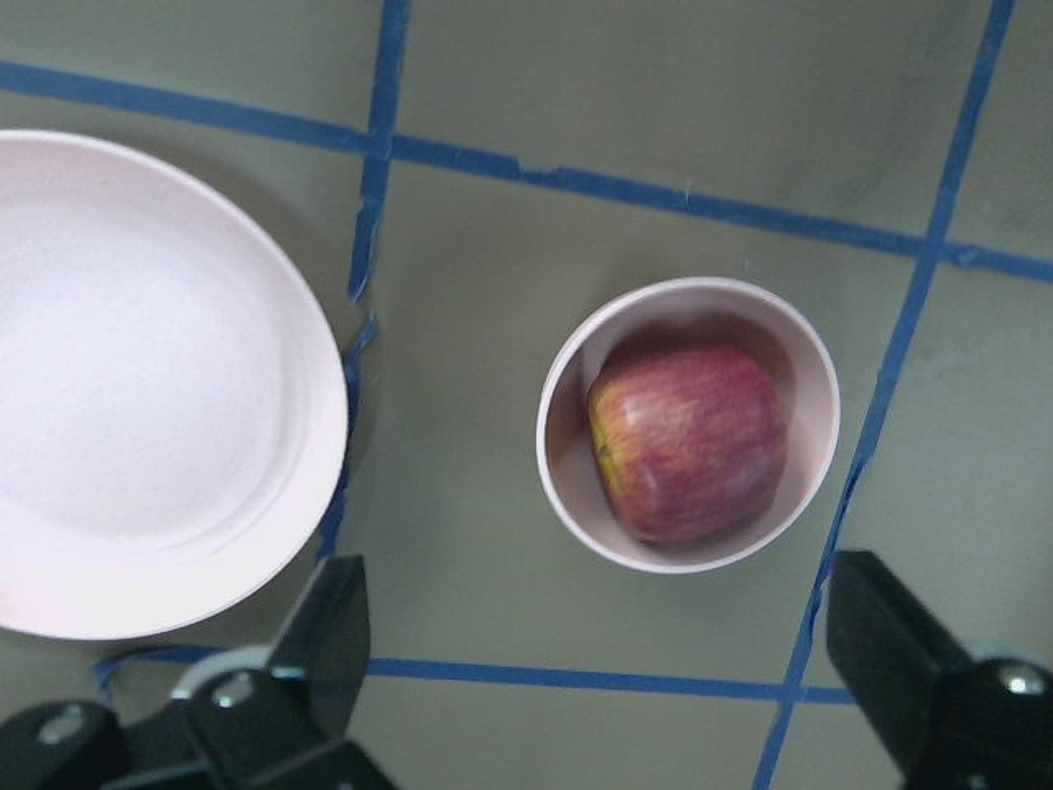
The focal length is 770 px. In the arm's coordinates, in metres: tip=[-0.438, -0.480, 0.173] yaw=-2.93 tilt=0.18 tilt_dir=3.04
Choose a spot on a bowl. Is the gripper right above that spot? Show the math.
Bowl: pixel (708, 311)
Where the gripper would land: (505, 377)
Error right in the picture ≈ 0.077 m
Error up in the picture ≈ 0.030 m
Picture right, in the arm's axes = (cos(yaw), sin(yaw)) = (cos(-2.93), sin(-2.93)) = (-0.978, -0.210)
Picture up, in the arm's axes = (-sin(yaw), cos(yaw)) = (0.210, -0.978)
Move = error right · picture right + error up · picture up = 0.077 · (-0.978, -0.210) + 0.030 · (0.210, -0.978) = (-0.069, -0.046) m
Target = tip + move = (-0.438, -0.480) + (-0.069, -0.046) = (-0.507, -0.526) m
Length of the move = √((-0.069)² + (-0.046)²) = 0.083 m
Lined up (within 0.02 m)? 0.083 ≥ 0.02, so no
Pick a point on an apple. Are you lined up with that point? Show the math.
Apple: pixel (685, 420)
Where the gripper would land: (505, 377)
Error right in the picture ≈ 0.057 m
Error up in the picture ≈ -0.002 m
Picture right, in the arm's axes = (cos(yaw), sin(yaw)) = (cos(-2.93), sin(-2.93)) = (-0.978, -0.210)
Picture up, in the arm's axes = (-sin(yaw), cos(yaw)) = (0.210, -0.978)
Move = error right · picture right + error up · picture up = 0.057 · (-0.978, -0.210) + (-0.002) · (0.210, -0.978) = (-0.056, -0.010) m
Target = tip + move = (-0.438, -0.480) + (-0.056, -0.010) = (-0.494, -0.490) m
Length of the move = √((-0.056)² + (-0.010)²) = 0.057 m
Lined up (within 0.02 m)? 0.057 ≥ 0.02, so no
